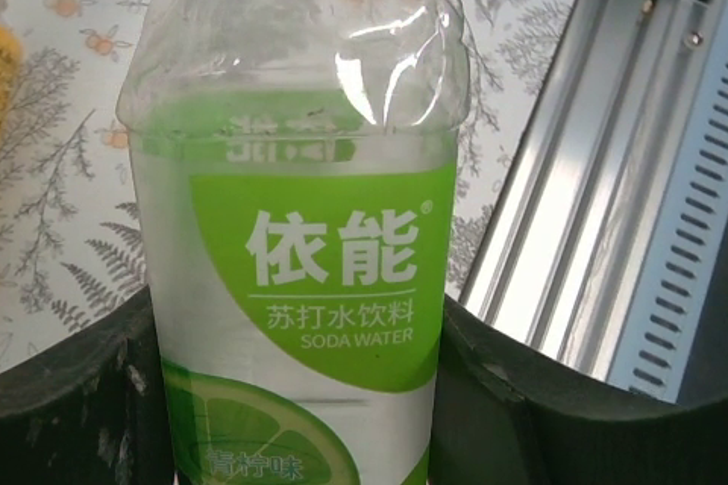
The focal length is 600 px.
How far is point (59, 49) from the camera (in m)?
0.361
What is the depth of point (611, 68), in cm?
37.6
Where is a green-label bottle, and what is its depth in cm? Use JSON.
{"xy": [296, 147], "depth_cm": 8.3}
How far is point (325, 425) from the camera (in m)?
0.101
